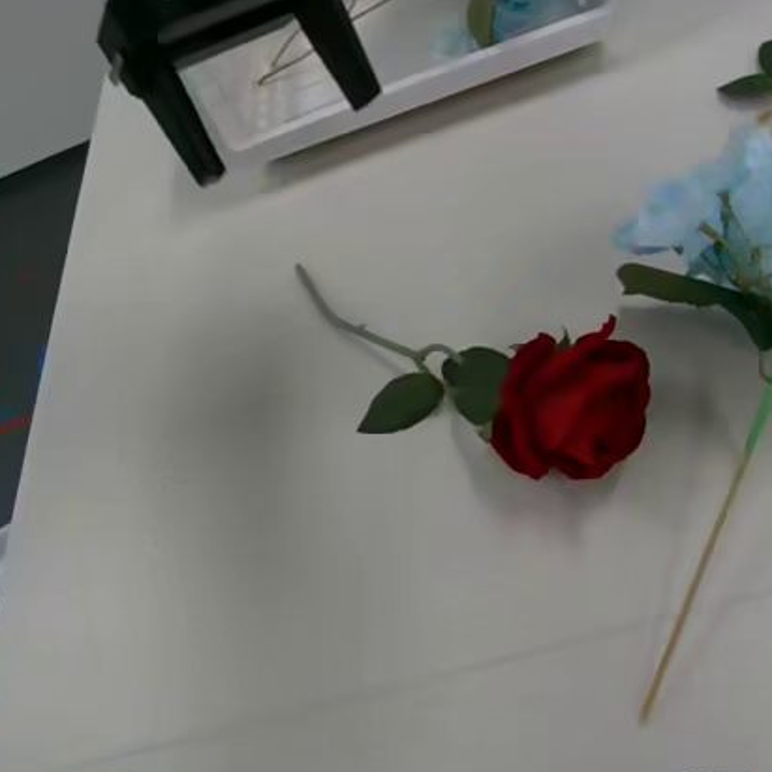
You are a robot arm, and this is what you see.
Q: To close the gap between the red flower located at (590, 406) and the serrated leaf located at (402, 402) by moving only the serrated leaf, which way should the arm slide it in the image, right or left?
A) right
B) left
A: A
Q: In a mirrored, selfie-style preview of this shot, which way from the serrated leaf is the red flower located at (590, 406): right or left?
A) right
B) left
A: B
